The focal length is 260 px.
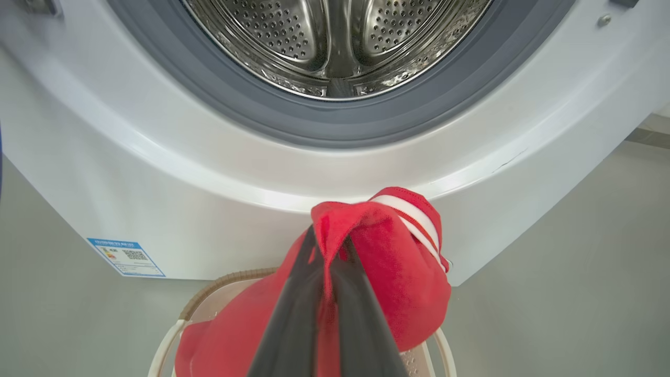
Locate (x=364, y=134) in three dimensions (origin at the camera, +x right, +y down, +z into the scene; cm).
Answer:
(2.6, -4.1, 22.3)

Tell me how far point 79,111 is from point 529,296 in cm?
66.8

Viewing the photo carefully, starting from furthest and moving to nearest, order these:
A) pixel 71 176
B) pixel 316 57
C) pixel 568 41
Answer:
pixel 316 57 > pixel 71 176 > pixel 568 41

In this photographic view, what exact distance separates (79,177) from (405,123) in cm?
29.5

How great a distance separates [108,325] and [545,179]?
0.583 metres

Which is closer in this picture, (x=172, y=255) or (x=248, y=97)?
(x=248, y=97)

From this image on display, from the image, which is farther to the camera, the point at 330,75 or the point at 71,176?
the point at 330,75

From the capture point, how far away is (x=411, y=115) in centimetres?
21.1

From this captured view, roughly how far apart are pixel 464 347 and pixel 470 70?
0.403 m

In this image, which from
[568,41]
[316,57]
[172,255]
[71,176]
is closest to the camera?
[568,41]

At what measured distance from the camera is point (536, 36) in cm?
16.6

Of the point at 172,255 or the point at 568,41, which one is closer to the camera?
the point at 568,41

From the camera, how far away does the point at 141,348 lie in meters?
0.334

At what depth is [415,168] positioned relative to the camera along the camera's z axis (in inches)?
10.05

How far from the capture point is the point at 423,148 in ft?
0.786

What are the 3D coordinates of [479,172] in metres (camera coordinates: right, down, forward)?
(0.143, -0.009, 0.248)

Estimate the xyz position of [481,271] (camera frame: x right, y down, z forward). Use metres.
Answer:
(0.280, 0.172, 0.480)

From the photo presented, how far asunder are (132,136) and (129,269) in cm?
26.6

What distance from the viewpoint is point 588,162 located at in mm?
240

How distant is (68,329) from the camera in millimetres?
333

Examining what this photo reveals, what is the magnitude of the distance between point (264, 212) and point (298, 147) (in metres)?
0.086

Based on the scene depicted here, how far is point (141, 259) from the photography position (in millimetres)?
342

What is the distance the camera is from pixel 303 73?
0.477 m
